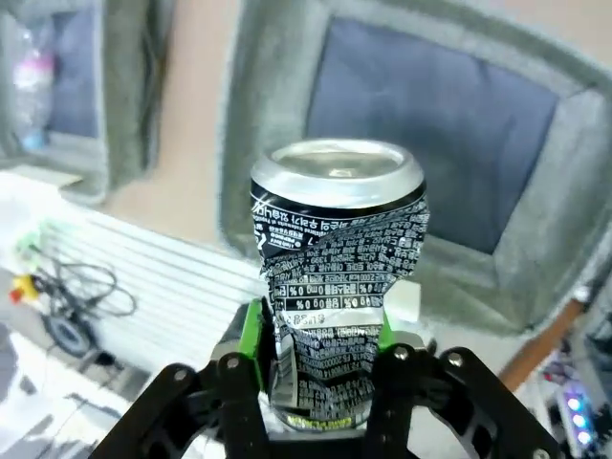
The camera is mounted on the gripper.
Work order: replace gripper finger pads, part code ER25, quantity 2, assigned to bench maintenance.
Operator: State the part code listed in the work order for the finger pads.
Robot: The part code listed for the finger pads is ER25.
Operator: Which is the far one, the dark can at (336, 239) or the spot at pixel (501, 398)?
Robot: dark can at (336, 239)
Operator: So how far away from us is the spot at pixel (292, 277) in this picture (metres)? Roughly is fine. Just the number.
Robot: 0.11
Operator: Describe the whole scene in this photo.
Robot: A black robotic gripper with bright green pads holds a crumpled item covered in small white print. Behind it are two grey fabric bins, one of which has a clear plastic bottle inside. A ridged white surface, some coiled dark cable and a few glowing lights are visible around the edges.
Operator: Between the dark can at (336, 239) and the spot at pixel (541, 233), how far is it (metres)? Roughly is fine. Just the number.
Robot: 0.25
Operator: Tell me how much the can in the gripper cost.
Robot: The photo doesn't show what the can cost, so I can't tell.
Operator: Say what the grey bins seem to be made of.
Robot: Fabric, possibly felt
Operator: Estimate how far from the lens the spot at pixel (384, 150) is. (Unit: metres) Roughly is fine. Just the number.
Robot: 0.12
